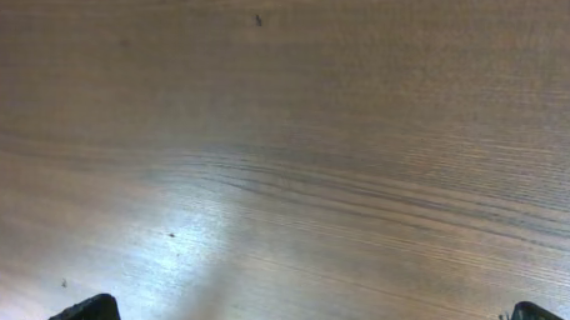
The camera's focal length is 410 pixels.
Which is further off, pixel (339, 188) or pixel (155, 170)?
pixel (155, 170)
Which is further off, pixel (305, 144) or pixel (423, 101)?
pixel (305, 144)
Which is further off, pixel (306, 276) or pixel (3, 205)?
pixel (3, 205)
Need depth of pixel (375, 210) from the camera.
approx. 32.8 cm
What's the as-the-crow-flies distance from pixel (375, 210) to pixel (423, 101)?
approx. 9.7 cm
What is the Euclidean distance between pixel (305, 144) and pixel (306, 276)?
approx. 12.9 cm
